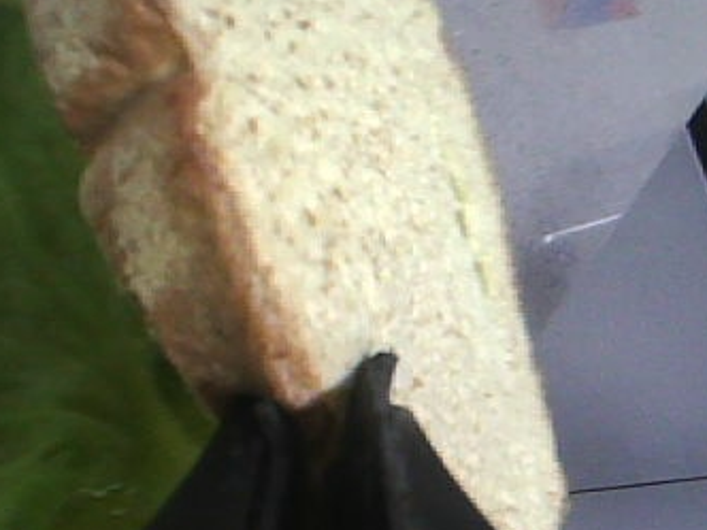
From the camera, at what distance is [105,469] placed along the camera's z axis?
6.79 inches

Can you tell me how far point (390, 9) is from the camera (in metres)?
0.160

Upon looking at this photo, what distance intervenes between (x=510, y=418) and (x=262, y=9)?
0.262 feet

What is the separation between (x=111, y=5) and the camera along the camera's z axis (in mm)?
115

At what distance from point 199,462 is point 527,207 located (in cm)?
35.4

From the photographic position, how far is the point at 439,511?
94 millimetres

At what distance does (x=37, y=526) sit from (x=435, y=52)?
0.325ft

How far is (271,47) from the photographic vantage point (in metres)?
0.127

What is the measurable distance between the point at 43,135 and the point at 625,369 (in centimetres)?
93.2

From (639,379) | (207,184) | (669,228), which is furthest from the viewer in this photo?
(639,379)

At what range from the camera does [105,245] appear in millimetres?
120

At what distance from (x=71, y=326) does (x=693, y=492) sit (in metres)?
1.001

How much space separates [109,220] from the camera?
11.8 centimetres

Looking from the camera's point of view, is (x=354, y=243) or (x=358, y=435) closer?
(x=358, y=435)

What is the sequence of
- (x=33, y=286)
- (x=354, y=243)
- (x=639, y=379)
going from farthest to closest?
(x=639, y=379), (x=33, y=286), (x=354, y=243)

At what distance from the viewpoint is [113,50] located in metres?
0.116

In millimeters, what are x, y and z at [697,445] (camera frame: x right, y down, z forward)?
(338, 178, 1045)

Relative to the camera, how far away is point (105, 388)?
0.572ft

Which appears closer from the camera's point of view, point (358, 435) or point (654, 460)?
point (358, 435)

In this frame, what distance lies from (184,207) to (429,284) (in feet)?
0.163

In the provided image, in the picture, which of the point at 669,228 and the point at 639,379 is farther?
the point at 639,379

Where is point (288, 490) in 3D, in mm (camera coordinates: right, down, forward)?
(-7, 23, 107)

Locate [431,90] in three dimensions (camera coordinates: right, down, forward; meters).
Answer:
(0.012, -0.028, 0.167)
